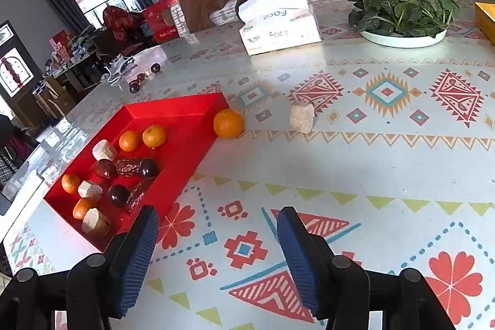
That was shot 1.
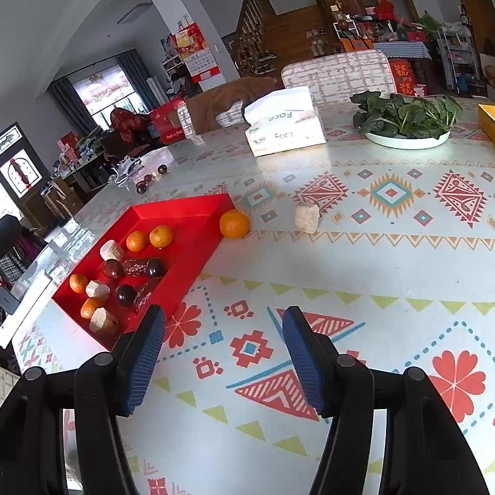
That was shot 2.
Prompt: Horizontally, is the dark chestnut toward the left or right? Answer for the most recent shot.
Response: left

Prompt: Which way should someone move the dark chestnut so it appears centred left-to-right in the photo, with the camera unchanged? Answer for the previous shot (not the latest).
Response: right

